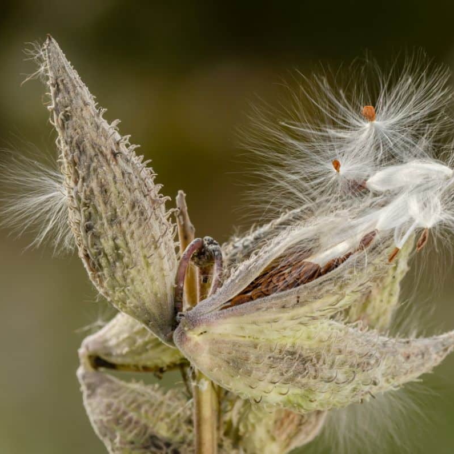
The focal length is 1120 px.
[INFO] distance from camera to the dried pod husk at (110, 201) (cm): 30.4
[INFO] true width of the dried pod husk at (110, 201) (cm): 2.6
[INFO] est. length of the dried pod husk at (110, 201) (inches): 3.5
